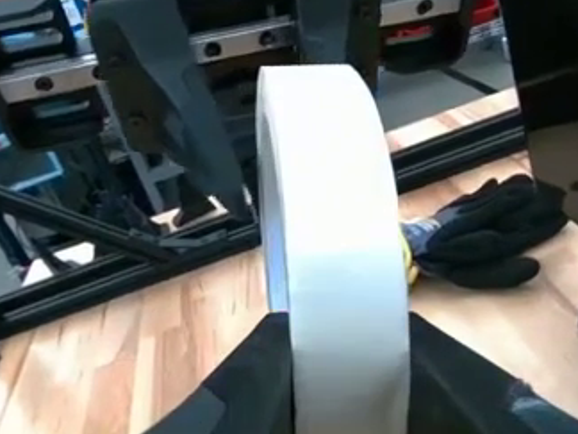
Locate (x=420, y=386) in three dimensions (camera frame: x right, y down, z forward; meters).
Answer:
(0.019, 0.025, 0.082)

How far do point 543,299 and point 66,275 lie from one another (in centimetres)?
52.9

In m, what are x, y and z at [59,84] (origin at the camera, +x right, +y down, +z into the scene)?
(-0.081, -0.047, 0.204)

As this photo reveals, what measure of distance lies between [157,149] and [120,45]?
1.57 inches

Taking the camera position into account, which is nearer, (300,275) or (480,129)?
(300,275)

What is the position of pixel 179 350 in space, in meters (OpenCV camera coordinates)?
(-0.101, 0.124, 0.527)

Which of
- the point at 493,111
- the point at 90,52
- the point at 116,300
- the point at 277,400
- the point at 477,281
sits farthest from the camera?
the point at 493,111

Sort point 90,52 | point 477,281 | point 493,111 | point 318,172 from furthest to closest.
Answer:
point 493,111
point 477,281
point 90,52
point 318,172

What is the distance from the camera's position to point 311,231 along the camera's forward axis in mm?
88

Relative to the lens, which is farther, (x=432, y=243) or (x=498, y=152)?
(x=498, y=152)

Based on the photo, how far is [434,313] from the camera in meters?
0.47

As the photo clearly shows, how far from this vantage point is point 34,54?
20.4cm

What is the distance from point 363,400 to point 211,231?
0.62 metres

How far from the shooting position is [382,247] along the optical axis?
0.09 m

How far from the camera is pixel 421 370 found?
82mm

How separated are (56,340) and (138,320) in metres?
0.10

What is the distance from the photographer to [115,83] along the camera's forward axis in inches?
7.56

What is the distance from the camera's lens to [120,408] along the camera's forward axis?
1.587 feet

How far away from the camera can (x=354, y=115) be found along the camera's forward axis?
0.10m

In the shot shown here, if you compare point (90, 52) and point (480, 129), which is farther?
point (480, 129)

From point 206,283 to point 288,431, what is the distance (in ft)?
1.79

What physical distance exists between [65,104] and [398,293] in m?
0.18

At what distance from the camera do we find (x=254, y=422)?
2.46 inches
